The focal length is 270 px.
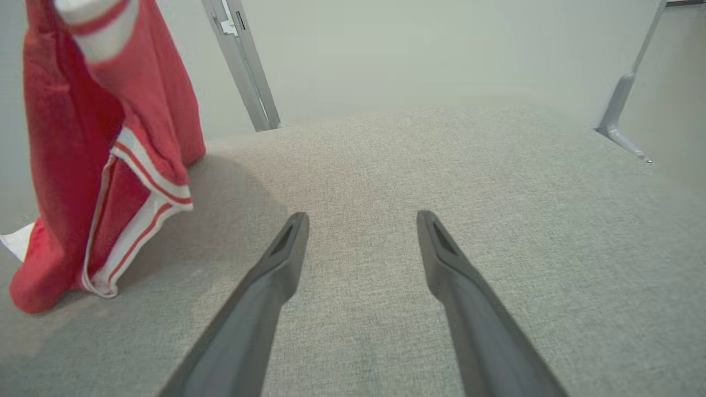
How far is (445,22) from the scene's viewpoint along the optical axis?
57.4 cm

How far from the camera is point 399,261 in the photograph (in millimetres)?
200

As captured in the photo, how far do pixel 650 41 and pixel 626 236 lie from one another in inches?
32.25

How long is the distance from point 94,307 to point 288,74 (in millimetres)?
557

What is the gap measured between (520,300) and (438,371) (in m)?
0.070

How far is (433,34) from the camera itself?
0.587 meters

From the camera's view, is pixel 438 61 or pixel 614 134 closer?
pixel 438 61

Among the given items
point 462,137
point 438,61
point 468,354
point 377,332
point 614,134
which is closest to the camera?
point 468,354

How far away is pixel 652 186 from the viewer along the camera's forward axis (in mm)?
231

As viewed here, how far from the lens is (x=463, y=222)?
8.68 inches

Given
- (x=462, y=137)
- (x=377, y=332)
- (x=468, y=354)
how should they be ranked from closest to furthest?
(x=468, y=354), (x=377, y=332), (x=462, y=137)

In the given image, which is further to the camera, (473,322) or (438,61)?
(438,61)

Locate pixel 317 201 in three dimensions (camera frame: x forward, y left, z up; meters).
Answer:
(0.258, 0.032, -0.004)

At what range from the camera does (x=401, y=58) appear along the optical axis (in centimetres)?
61.4

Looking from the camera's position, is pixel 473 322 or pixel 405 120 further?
pixel 405 120

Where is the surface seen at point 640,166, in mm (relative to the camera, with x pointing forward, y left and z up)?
(252, -281, 30)

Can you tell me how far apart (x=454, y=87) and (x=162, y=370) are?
731 mm

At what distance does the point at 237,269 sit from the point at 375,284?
4.29 inches

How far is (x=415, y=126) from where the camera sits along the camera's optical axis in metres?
0.350

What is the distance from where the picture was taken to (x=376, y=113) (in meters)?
0.395

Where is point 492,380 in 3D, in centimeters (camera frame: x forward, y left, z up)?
(5.5, -2.9, -3.8)

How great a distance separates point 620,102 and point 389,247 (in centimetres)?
95.7

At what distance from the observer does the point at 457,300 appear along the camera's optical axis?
74 mm
